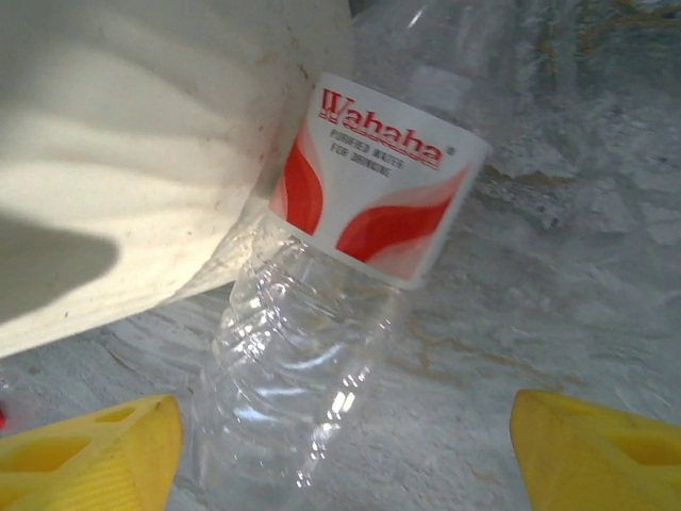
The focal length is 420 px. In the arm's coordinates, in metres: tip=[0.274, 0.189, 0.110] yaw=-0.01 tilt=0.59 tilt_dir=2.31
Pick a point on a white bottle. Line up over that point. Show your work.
White bottle: pixel (379, 175)
Where the gripper would land: (435, 332)
Error right in the picture ≈ -0.002 m
Error up in the picture ≈ 0.057 m
Picture right, in the arm's axes = (cos(yaw), sin(yaw)) = (cos(-0.01), sin(-0.01)) = (1.000, -0.010)
Picture up, in the arm's axes = (-sin(yaw), cos(yaw)) = (0.010, 1.000)
Move = error right × picture right + error up × picture up = -0.002 × (1.000, -0.010) + 0.057 × (0.010, 1.000) = (-0.001, 0.057) m
Goal = tip + move = (0.274, 0.189) + (-0.001, 0.057) = (0.273, 0.246) m
Distance to move = √((-0.001)² + 0.057²) = 0.057 m
Lined up before the move (within 0.02 m)? 0.057 ≥ 0.02, so no
